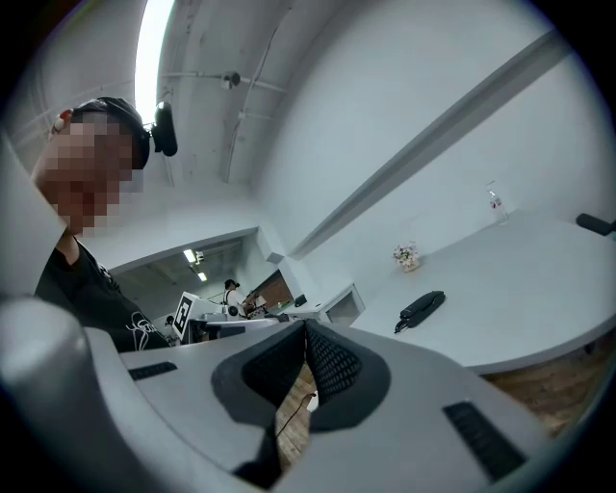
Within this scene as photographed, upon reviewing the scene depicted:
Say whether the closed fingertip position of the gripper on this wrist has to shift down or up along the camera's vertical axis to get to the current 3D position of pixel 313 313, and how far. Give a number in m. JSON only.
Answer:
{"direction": "down", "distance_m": 0.543}

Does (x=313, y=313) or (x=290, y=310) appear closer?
(x=313, y=313)

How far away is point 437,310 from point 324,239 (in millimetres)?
1338

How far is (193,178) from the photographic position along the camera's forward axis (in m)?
1.818

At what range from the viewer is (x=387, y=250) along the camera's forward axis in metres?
1.143

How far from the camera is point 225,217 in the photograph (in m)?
1.891

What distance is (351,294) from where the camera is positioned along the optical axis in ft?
4.934

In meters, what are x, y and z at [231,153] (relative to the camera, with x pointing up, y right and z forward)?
(1.290, -1.067, 1.675)

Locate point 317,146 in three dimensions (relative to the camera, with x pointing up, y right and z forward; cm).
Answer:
(91.0, 7.6, 117.3)

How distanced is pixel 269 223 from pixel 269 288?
68.16 inches

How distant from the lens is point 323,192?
4.228 ft

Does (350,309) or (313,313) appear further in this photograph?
(350,309)

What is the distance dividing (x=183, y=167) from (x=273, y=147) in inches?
53.39

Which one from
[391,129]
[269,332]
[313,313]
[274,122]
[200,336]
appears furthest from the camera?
[274,122]

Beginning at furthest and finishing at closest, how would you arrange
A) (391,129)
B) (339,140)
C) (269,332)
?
1. (339,140)
2. (391,129)
3. (269,332)

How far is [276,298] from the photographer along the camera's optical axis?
10.225 ft

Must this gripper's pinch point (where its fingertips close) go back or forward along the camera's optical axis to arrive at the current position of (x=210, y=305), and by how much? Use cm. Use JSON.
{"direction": "forward", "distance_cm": 9.2}

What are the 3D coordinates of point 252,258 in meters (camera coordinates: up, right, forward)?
(-0.289, -1.379, 3.444)

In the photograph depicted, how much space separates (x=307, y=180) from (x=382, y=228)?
33.58 inches

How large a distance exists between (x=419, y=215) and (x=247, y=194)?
2316 millimetres

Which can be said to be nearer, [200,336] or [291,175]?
[200,336]

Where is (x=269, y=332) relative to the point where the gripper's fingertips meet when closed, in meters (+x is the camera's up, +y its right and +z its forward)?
(-0.003, -0.018, -0.021)

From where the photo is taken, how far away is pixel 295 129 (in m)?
1.271

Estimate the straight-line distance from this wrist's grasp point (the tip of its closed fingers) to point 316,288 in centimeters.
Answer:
197.0

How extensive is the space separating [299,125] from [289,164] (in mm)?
427

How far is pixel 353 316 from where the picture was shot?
1595mm

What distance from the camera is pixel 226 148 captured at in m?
1.687
